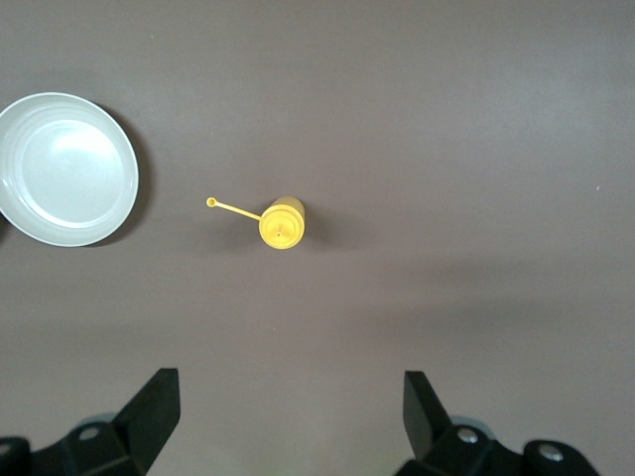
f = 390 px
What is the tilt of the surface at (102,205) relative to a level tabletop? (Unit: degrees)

4

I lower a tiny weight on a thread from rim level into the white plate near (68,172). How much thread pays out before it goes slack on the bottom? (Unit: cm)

1.8

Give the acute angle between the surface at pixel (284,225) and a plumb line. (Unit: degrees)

82

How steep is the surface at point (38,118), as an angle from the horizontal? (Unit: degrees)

21

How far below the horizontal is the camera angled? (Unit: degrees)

80

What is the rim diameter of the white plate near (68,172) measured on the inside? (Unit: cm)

18.9

